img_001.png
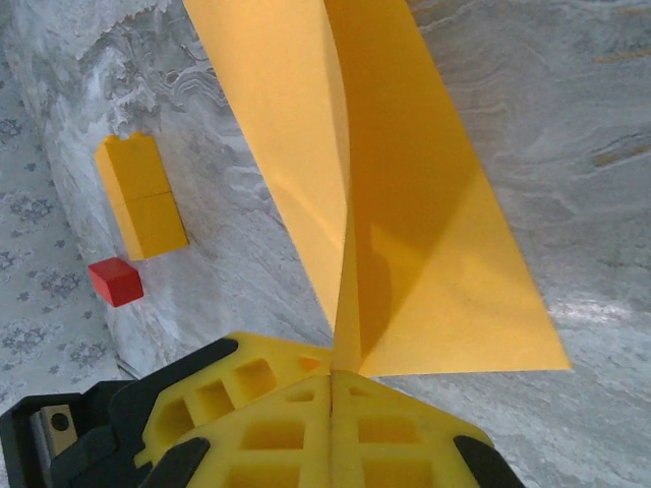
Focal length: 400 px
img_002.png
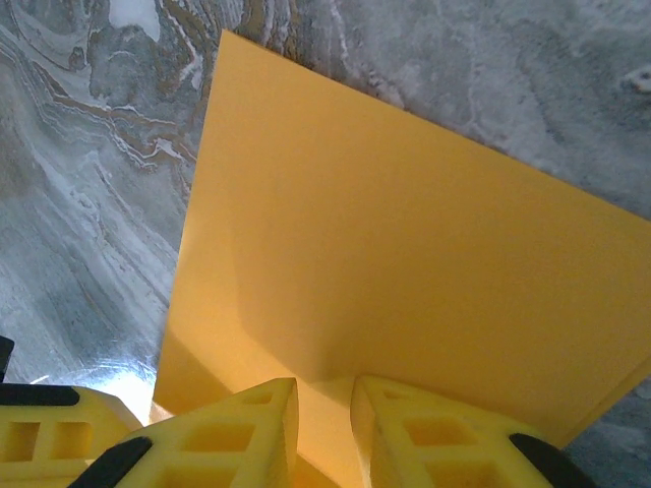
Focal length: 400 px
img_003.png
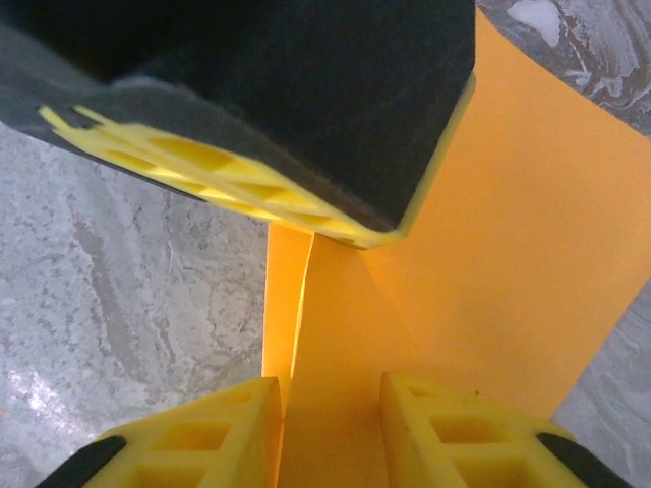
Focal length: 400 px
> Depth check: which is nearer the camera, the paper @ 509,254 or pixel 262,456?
Pixel 262,456.
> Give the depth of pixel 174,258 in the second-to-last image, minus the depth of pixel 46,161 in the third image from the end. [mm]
-431 millimeters.
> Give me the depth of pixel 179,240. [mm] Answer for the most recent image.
109 millimeters.
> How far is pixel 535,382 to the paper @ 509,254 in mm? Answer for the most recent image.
35 millimeters.
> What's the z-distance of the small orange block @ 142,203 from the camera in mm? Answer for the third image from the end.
257 millimeters.
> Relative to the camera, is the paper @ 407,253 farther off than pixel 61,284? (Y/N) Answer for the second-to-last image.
N.
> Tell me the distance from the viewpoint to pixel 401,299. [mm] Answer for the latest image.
107 millimeters.
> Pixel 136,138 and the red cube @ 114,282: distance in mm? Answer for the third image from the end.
178 millimeters.
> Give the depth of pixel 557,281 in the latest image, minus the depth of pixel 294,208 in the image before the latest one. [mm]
25 millimeters.
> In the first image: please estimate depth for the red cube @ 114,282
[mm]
377 millimeters.
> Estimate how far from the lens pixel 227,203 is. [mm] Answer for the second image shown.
99 millimeters.
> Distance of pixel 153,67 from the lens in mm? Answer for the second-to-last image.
102 millimeters.
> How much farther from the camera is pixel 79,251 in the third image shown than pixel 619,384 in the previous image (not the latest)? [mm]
43 millimeters.
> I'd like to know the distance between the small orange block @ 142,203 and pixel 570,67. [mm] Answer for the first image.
243 millimeters.
